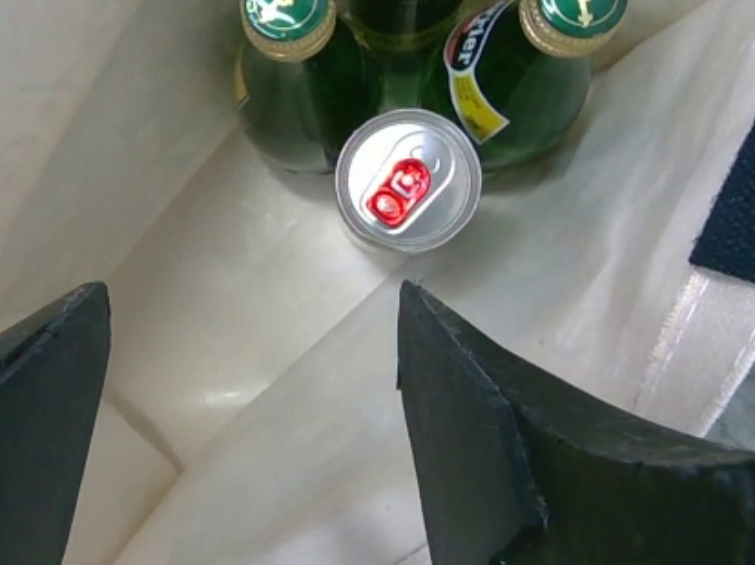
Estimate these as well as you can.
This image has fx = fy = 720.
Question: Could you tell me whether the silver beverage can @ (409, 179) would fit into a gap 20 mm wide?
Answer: No

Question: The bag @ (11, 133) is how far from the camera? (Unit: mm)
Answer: The camera is 226 mm from the bag @ (11, 133).

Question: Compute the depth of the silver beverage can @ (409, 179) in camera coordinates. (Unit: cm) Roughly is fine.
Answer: Around 26 cm.

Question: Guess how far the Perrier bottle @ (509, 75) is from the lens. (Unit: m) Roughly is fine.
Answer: About 0.25 m from the camera.

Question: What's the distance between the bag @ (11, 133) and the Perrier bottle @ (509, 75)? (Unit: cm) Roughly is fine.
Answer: ~17 cm

